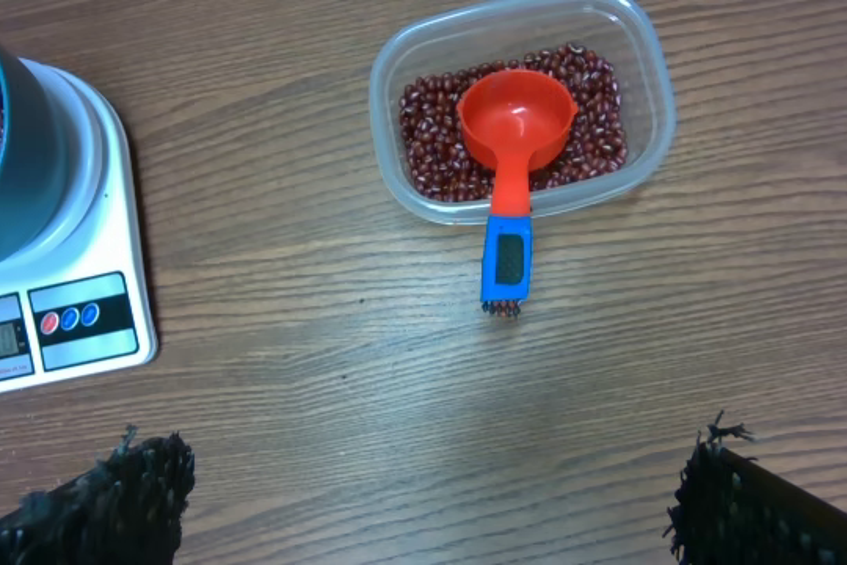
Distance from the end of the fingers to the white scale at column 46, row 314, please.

35.4 cm.

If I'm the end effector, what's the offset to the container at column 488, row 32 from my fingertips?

2.5 cm right, 8.0 cm up and 25.2 cm forward.

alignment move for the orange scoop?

4.5 cm right and 3.9 cm up.

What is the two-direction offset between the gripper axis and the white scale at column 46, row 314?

26.3 cm left and 8.8 cm down.

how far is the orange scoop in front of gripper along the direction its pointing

26.1 cm.

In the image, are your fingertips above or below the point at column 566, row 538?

Above.

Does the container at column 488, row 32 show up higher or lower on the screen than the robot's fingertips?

Higher.

